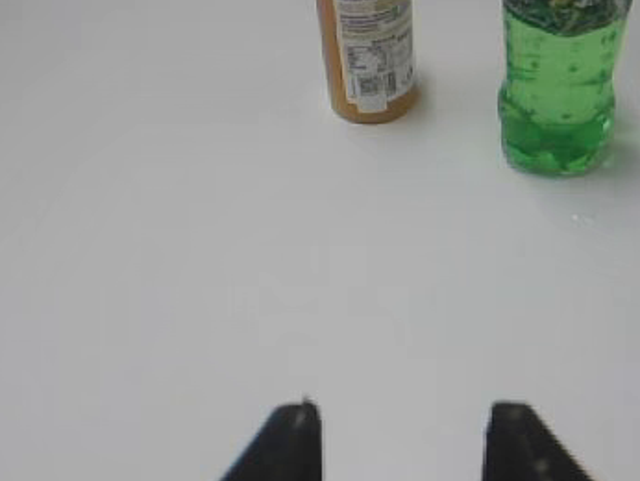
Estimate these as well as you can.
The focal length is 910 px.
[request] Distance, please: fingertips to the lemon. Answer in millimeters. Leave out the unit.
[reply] lemon not visible
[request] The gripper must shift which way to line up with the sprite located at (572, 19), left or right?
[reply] right
